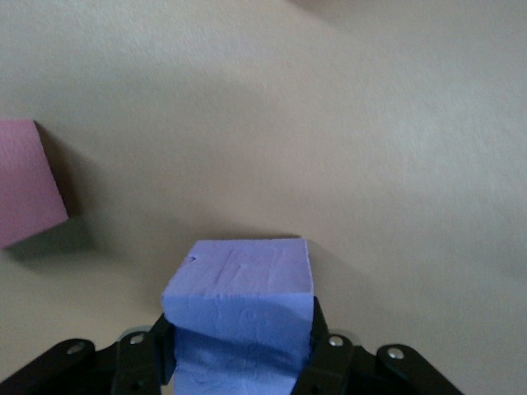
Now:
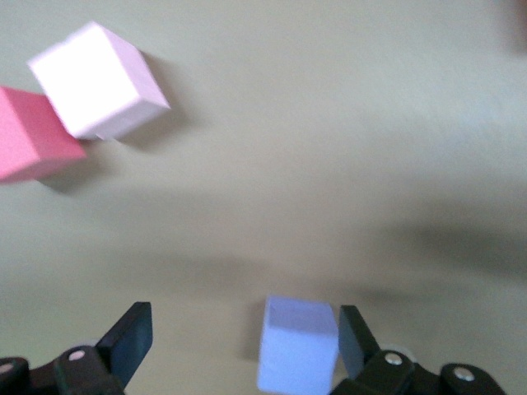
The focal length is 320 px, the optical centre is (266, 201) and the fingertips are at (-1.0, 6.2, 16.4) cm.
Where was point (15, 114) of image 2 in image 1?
out of view
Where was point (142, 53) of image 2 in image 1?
[36, 123]
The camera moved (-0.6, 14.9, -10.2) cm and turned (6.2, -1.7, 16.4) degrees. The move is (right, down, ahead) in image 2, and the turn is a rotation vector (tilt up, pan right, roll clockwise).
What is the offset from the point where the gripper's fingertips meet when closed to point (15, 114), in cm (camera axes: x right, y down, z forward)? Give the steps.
Same point in image 1: out of view, so can't triangulate
Estimated depth ≈ 24.0 cm
Right of the camera ≈ -19.0 cm
Down from the camera ≈ -6.5 cm
Offset = (right, down, depth) - fingertips = (-19.0, -6.5, 24.0) - (-1.0, 6.2, 16.4) = (-18.0, -12.7, 7.6) cm
If I closed now, would that point be between the fingertips? no
